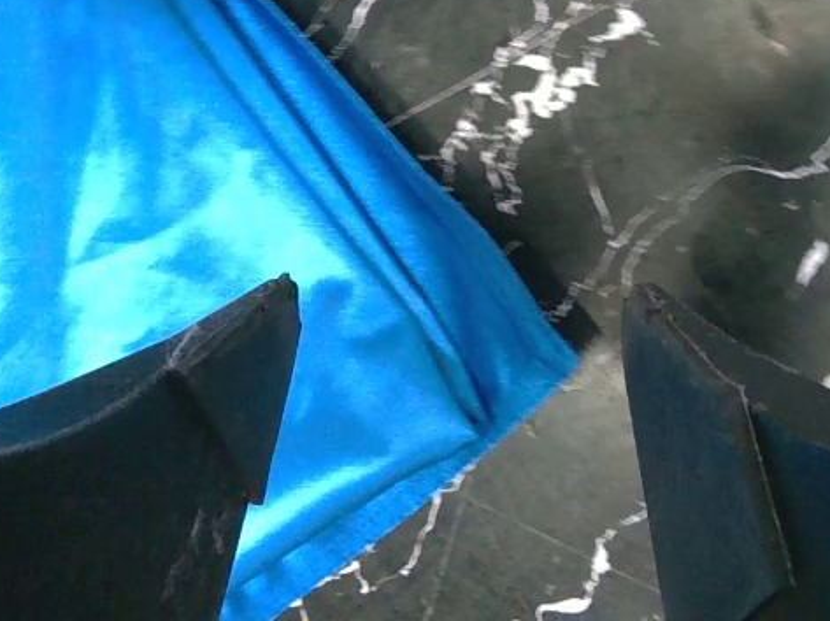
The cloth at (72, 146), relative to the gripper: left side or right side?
Left for the cloth at (72, 146).
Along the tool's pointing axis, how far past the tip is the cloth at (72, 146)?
Approx. 0.087 m.
